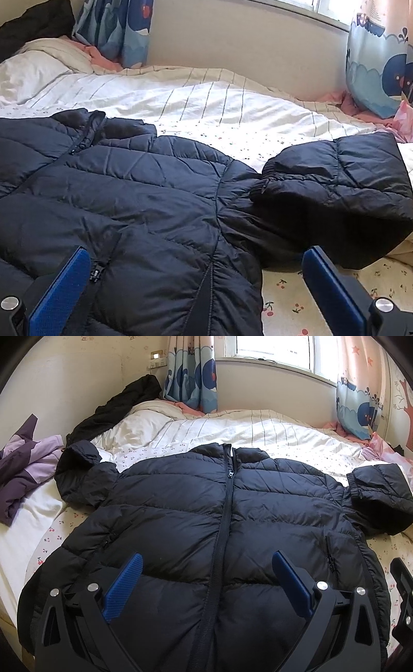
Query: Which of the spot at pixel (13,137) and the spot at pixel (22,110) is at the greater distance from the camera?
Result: The spot at pixel (22,110)
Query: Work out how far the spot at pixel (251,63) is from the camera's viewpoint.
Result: Around 969 mm
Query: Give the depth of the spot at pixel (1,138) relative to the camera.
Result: Around 295 mm
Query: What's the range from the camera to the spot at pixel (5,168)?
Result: Around 239 mm
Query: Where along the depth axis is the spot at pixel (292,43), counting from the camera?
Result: Around 929 mm
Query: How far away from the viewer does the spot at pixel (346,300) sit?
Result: Around 72 mm
